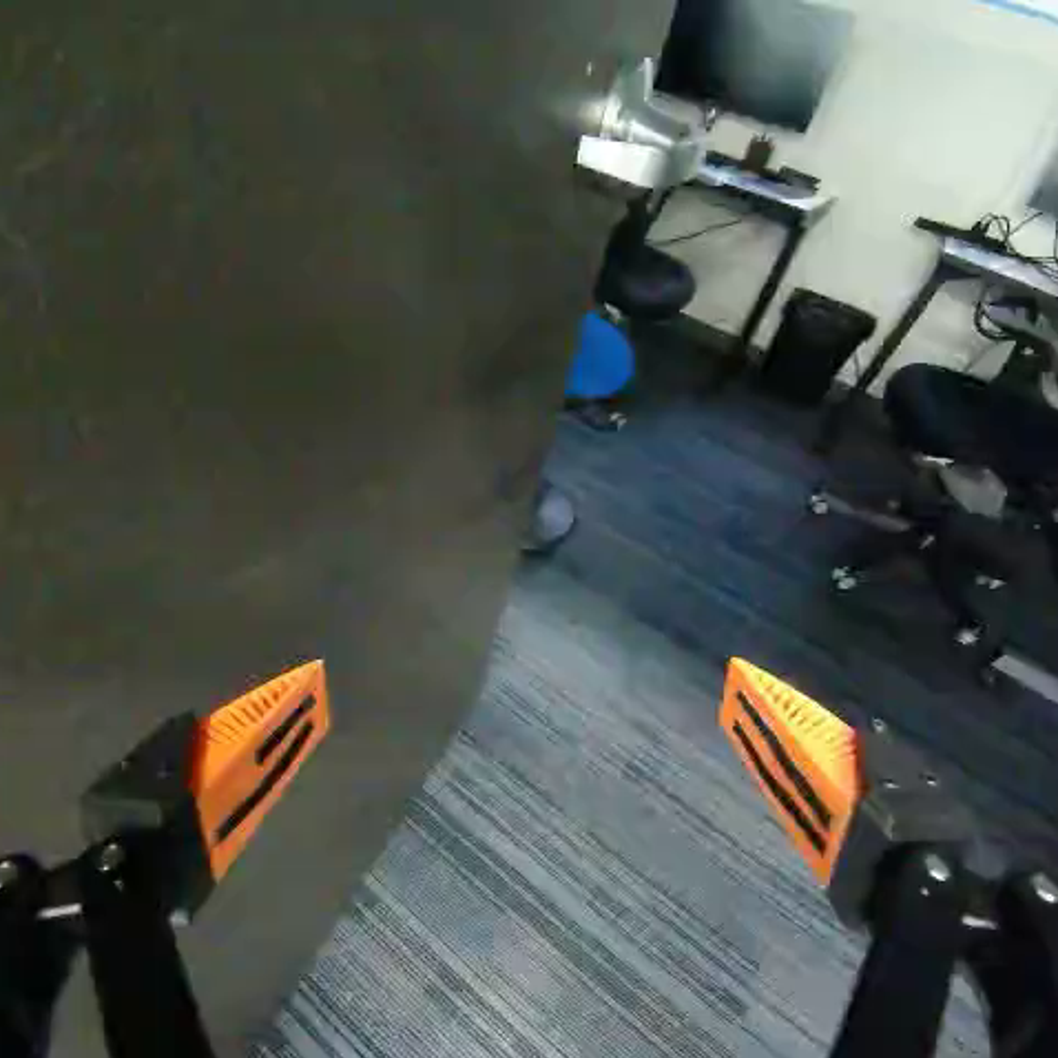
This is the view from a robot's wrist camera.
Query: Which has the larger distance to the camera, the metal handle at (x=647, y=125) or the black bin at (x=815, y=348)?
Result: the black bin
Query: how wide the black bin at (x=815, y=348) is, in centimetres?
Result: 31.3 centimetres
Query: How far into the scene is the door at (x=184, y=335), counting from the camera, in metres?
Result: 0.164 metres
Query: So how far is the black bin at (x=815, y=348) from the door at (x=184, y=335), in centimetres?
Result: 270.5 centimetres
